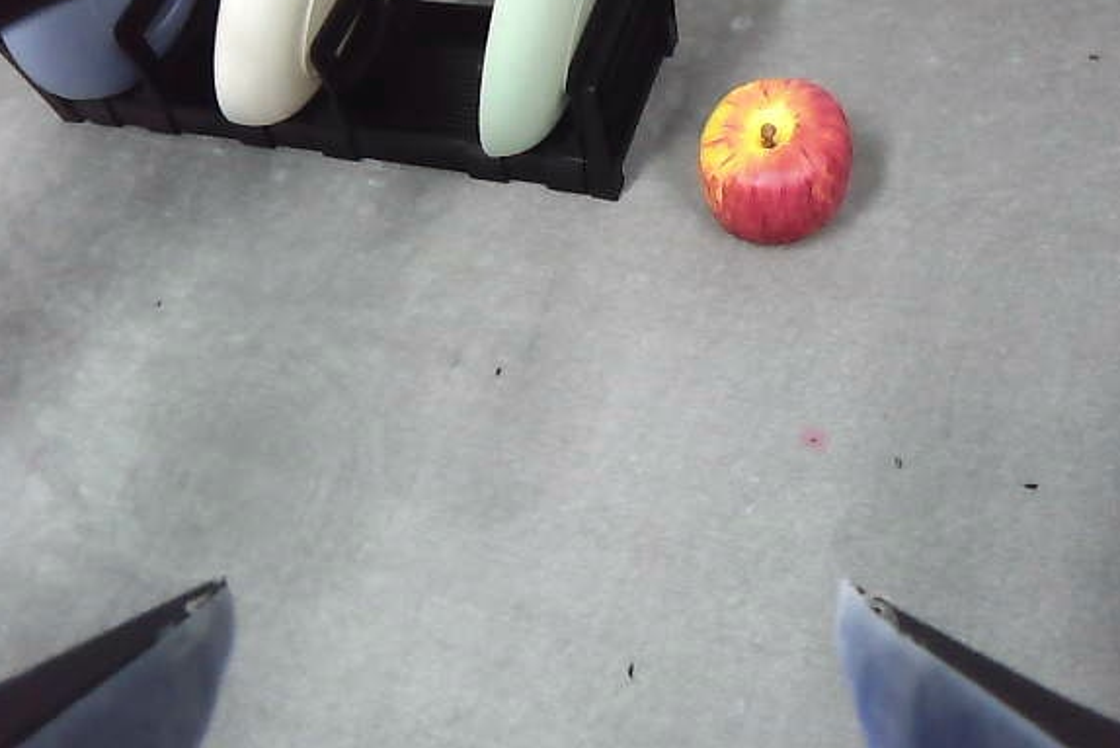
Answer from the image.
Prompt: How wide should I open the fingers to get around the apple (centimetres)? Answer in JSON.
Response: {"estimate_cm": 6.8}

